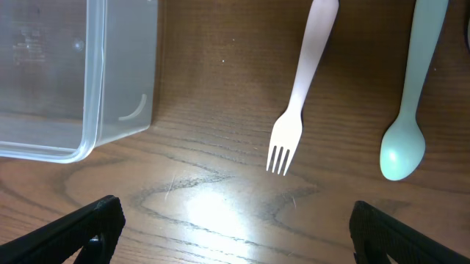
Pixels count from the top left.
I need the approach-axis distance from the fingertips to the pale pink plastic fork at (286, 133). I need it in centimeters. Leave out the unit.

12.6

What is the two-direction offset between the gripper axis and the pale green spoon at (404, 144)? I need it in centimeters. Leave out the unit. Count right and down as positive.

(14.3, 2.1)

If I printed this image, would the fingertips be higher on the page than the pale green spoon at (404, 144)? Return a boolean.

false

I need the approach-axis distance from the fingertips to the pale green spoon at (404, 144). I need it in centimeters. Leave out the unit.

10.5

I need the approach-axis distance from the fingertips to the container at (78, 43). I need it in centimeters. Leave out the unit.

18.1

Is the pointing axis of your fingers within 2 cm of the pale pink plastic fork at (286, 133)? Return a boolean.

false

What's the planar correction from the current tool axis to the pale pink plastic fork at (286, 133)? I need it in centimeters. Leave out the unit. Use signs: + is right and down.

(4.8, 2.1)

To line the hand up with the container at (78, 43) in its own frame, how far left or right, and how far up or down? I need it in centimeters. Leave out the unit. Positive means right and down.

(-15.7, -5.3)

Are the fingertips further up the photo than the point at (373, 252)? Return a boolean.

true

